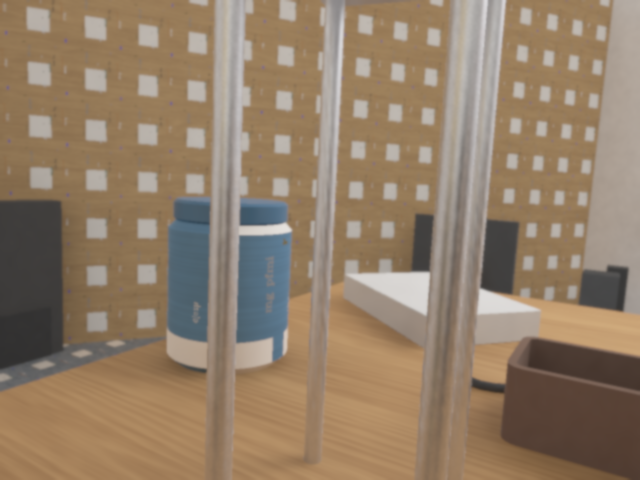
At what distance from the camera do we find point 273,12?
9.702 feet

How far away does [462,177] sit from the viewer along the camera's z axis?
0.123m

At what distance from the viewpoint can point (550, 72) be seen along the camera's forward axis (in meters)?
3.829

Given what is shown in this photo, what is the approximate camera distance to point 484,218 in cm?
20.6

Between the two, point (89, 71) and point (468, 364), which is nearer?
point (468, 364)

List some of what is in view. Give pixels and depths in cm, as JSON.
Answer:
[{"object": "box", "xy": [409, 307], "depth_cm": 44.1}]

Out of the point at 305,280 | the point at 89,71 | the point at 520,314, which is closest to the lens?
the point at 520,314

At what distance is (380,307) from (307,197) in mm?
2724

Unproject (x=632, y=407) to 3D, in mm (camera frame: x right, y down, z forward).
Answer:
(148, 79, 241)

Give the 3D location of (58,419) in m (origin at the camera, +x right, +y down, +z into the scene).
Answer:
(-0.141, 0.097, 0.274)

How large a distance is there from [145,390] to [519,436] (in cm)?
21.8

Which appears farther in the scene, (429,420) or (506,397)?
(506,397)

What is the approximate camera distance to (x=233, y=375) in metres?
0.157

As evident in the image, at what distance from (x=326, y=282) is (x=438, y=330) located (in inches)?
4.25

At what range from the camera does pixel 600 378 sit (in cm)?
30.3

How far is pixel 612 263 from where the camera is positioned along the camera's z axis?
13.120 ft

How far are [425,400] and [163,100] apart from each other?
2910 mm

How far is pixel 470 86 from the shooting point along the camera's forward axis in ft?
0.396
